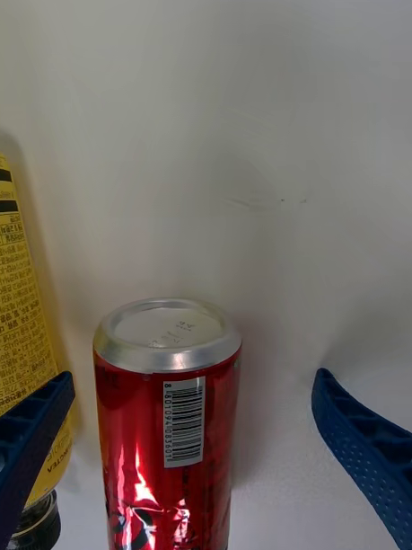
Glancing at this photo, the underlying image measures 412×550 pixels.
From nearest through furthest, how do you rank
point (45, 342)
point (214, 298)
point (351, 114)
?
1. point (351, 114)
2. point (214, 298)
3. point (45, 342)

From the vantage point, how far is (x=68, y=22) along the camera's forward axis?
0.140 metres

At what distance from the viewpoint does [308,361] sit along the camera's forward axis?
0.137 metres

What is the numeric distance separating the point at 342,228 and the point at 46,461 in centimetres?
16.6

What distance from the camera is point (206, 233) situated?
0.140 meters

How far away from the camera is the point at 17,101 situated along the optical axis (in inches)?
6.32

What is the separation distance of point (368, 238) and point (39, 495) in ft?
0.600

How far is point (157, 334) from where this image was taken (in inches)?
4.63

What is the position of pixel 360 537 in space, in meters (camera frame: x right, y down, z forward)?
(0.066, 0.112, 0.148)

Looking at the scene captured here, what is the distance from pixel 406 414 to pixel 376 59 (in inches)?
4.71

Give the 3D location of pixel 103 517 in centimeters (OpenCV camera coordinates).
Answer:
(-6.3, 15.0, 21.6)

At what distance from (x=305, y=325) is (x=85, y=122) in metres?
0.124

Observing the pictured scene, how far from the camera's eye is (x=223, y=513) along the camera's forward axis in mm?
132

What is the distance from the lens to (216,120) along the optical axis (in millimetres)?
127

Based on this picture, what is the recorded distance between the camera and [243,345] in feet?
0.481

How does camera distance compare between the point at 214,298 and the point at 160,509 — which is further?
the point at 214,298

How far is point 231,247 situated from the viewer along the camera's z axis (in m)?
0.138

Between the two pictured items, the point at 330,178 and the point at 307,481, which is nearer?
the point at 330,178

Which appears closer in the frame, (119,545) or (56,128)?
(119,545)

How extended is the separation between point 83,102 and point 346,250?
0.398 feet

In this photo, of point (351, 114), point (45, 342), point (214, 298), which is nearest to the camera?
point (351, 114)

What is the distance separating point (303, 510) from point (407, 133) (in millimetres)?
157

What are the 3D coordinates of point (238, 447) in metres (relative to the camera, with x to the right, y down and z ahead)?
(0.015, 0.080, 0.161)
